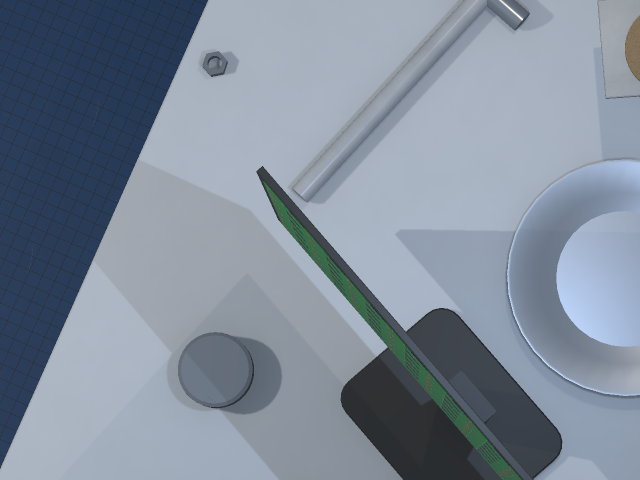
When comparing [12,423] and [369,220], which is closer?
[369,220]

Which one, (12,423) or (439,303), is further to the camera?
(12,423)

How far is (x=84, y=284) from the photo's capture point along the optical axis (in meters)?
2.556

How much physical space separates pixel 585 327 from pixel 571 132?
226mm

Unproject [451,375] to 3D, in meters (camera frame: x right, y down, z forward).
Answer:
(0.150, 0.154, 2.517)

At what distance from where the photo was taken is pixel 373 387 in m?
2.519

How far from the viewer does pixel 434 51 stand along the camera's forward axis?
8.358ft

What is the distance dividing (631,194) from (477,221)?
0.178 metres

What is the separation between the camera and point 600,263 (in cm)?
253.2

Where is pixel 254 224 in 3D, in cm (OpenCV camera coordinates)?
(-7.6, -1.8, 255.7)

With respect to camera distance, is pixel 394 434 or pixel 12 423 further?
pixel 12 423

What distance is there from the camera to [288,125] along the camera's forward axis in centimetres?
256.9

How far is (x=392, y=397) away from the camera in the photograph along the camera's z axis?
2.517m

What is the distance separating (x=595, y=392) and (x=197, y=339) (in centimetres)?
45.6

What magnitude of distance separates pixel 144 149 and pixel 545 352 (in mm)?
519

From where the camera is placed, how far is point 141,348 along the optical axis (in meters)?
2.545

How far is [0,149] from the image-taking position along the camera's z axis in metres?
3.257
